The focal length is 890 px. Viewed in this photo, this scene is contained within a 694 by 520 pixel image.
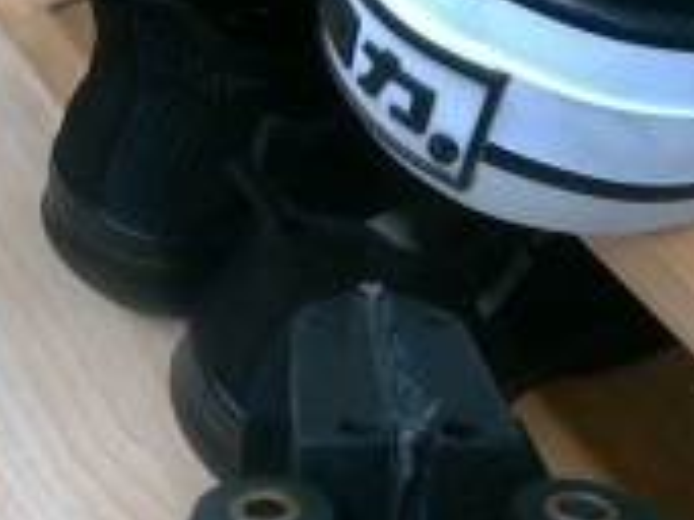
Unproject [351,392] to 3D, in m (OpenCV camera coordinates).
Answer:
(0.000, 0.014, 0.092)

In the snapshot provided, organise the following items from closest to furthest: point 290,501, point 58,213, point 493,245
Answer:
point 290,501 → point 493,245 → point 58,213

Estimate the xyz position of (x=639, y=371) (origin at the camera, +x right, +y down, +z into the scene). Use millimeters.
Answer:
(105, 41, 325)

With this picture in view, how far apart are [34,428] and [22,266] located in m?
0.068

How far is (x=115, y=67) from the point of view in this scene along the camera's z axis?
0.252m

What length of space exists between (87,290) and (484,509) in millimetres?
267

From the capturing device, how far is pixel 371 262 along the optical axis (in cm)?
22.6

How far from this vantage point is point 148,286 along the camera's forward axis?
293 millimetres

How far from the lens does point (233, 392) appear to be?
0.244m

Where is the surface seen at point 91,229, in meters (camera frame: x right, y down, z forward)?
(-0.082, -0.010, 0.281)

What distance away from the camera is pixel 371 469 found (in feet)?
0.270

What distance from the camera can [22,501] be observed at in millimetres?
277

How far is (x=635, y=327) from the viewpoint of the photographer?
0.297 metres

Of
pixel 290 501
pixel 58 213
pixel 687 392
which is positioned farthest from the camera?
pixel 687 392

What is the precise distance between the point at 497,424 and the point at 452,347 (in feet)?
0.078

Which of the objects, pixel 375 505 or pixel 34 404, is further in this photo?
pixel 34 404

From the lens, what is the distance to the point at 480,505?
0.268 ft

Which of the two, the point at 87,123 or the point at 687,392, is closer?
the point at 87,123

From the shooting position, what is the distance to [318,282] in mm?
227

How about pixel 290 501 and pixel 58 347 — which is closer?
pixel 290 501

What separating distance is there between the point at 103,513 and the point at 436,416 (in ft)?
0.725

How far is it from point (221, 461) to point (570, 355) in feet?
0.379

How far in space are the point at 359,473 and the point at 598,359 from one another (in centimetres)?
23.7
